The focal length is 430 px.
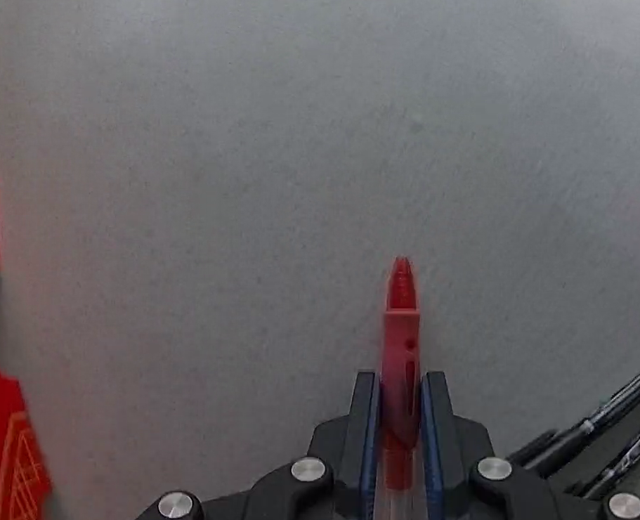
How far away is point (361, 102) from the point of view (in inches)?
6.54

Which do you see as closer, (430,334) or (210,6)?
(430,334)

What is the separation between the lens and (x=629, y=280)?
149 millimetres

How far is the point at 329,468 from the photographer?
7.8cm

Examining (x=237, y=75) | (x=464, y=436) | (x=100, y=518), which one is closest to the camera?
(x=464, y=436)

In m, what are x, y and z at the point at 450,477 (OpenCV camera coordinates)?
(0.024, 0.043, 0.074)

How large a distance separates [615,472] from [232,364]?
147 mm

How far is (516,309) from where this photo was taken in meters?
0.148

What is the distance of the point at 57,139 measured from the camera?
162 mm

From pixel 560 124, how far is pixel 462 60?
0.175ft

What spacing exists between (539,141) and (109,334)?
189 millimetres

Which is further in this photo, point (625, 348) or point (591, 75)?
point (591, 75)

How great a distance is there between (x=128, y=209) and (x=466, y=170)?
133 millimetres

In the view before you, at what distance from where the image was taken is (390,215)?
0.156 meters

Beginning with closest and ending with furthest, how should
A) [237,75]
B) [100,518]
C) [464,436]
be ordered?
[464,436]
[100,518]
[237,75]

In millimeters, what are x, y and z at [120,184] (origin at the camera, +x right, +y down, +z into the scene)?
(-81, -30, 158)

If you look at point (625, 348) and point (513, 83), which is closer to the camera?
point (625, 348)

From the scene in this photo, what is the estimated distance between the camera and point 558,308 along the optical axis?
0.147 m

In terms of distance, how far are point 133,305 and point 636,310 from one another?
0.202 m

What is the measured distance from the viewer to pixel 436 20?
0.177 metres

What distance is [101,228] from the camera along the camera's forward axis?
0.507ft

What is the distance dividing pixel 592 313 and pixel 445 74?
119 millimetres

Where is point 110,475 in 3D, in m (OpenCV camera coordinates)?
(-0.083, 0.079, 0.135)
